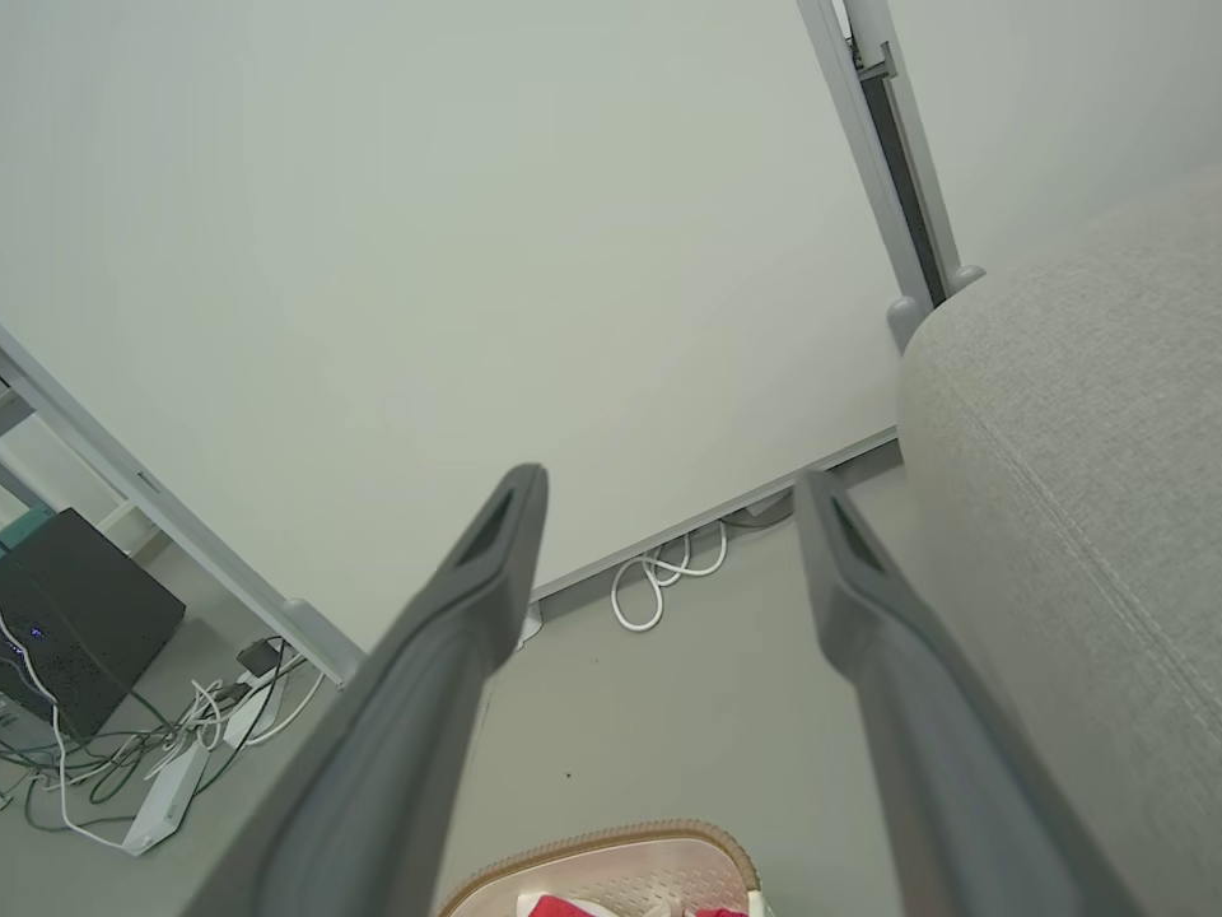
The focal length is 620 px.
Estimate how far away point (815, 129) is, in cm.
63.9
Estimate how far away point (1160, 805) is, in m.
0.206
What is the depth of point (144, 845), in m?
1.033
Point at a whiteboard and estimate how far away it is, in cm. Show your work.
Location: (401, 246)
Endpoints: (1, 323), (884, 323)
Size in pixels = 884 - 1 = 883 px
True size ≈ 105.9 cm
Distance = focal length × true size / size in pixels = 620 × 105.9 / 883 = 74.4 cm
